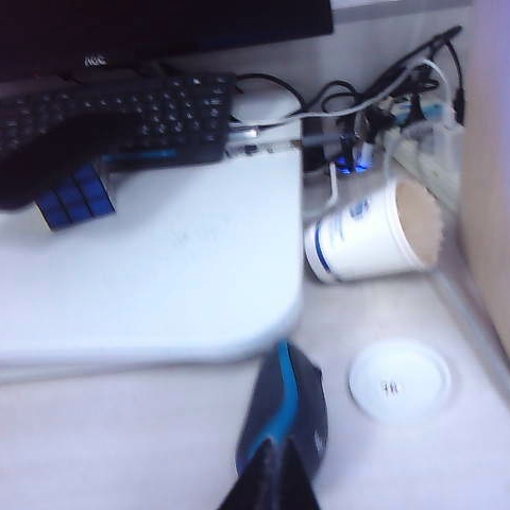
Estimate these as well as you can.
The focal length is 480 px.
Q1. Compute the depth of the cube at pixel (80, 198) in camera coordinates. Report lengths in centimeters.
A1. approx. 43.6 centimeters

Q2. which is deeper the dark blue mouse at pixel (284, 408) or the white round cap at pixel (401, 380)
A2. the white round cap

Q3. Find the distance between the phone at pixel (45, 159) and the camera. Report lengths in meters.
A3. approx. 0.412 meters

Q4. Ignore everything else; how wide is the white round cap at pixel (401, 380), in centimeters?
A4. approx. 7.3 centimeters

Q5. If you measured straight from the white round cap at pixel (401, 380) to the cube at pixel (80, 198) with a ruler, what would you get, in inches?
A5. approx. 12.7 inches

